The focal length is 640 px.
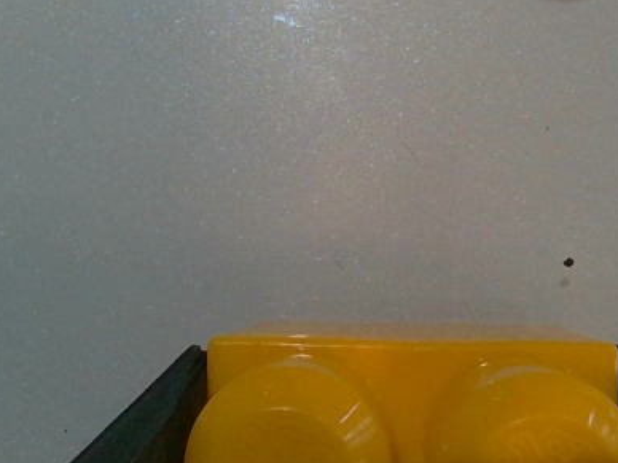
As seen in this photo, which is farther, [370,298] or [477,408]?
[370,298]

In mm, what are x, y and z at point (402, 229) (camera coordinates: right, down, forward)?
(20, 0, 135)

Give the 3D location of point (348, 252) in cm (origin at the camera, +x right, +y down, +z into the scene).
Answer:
(0.8, 0.4, 13.6)

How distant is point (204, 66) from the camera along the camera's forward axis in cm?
14.5

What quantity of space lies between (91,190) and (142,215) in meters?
0.01

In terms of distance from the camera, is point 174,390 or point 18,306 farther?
point 18,306

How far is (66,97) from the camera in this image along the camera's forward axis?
14.9 cm

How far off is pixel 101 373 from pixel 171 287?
0.02 metres

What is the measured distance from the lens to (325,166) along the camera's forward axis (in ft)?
0.46

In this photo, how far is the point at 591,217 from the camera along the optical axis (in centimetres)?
13.1

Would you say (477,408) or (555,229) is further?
(555,229)

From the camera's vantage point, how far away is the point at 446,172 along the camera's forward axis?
136 mm

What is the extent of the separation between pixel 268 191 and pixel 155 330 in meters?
0.04

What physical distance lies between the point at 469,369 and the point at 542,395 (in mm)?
13

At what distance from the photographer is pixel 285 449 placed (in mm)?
75

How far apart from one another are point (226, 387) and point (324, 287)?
5.7 cm

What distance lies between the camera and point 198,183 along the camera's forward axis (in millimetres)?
142

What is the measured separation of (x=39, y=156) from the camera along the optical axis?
0.15 m

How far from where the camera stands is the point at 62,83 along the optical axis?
14.9 cm

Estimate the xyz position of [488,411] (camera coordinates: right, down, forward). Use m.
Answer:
(0.022, 0.022, 0.076)
